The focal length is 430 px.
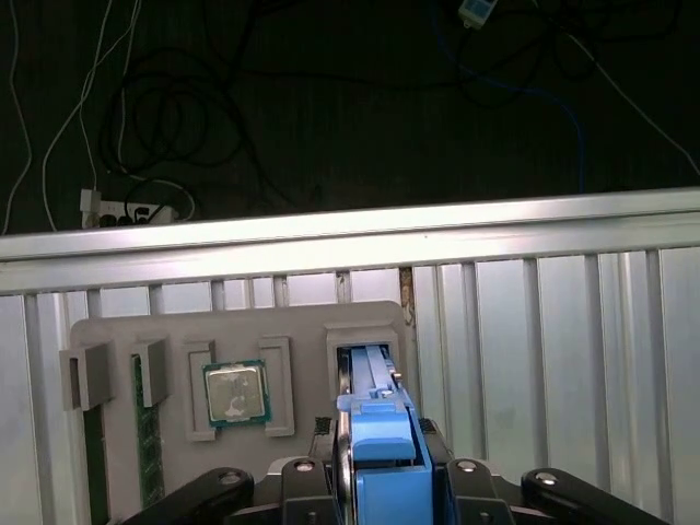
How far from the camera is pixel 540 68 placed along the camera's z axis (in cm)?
109.9

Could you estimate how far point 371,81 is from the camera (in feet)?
3.591

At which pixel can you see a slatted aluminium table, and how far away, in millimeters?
(547, 350), 277 millimeters

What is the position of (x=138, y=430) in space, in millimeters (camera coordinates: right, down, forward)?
(-119, 91, 241)

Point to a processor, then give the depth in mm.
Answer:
[235, 395], 255 mm

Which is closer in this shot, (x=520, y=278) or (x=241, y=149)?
(x=520, y=278)

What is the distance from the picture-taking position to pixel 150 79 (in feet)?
3.611

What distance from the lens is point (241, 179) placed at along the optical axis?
3.607 feet

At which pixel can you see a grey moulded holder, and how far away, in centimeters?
[253,322], 26.7 centimeters

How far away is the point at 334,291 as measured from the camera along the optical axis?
0.274 meters

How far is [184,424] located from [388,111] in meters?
0.989

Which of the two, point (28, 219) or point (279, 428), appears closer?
point (279, 428)

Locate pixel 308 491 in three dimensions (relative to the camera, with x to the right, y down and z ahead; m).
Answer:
(-0.009, 0.049, 0.094)

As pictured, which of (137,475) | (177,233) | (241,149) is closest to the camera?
(137,475)

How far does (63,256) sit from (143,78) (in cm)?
101.9

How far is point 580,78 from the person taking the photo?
1.101 m

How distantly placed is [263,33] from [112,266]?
1.013m

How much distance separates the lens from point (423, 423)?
14.1cm

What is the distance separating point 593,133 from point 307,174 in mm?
743

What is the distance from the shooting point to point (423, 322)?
27.6 centimetres
